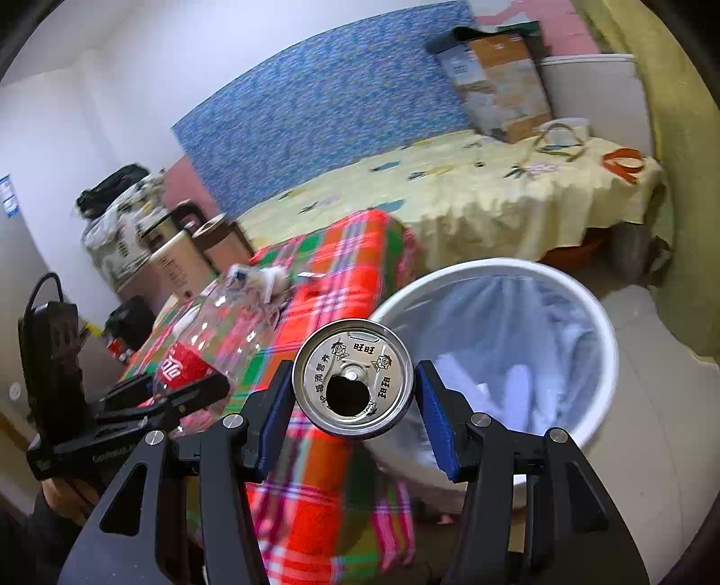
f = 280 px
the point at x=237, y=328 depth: 40.3 cm
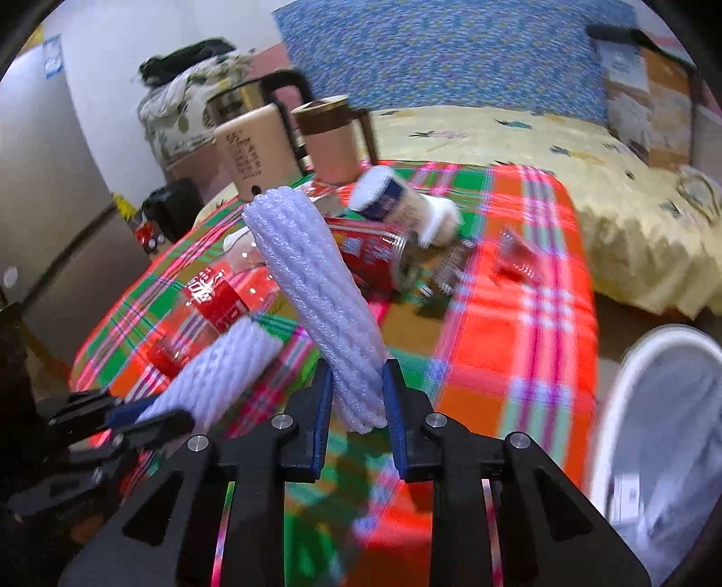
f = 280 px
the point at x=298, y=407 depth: 8.5 cm
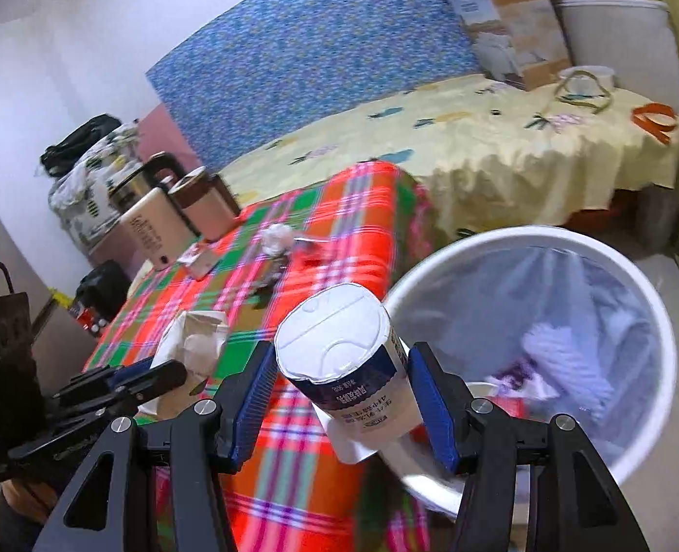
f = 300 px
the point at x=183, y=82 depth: 124.1 cm
